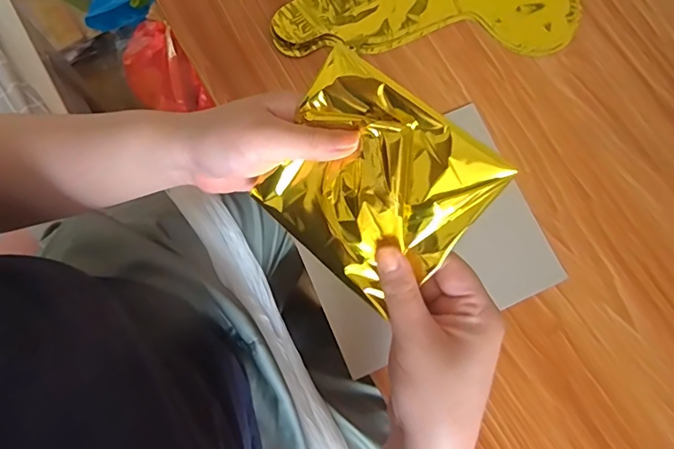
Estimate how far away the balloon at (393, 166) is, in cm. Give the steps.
Edge pixels: (298, 109), (459, 241)
True size ≈ 12.7 cm
Apparent size = √((459 - 298)² + (241 - 109)²) = 208 px
Focal length ≈ 480 px
Depth = focal length × true size / apparent size = 480 × 12.7 / 208 = 29.3 cm
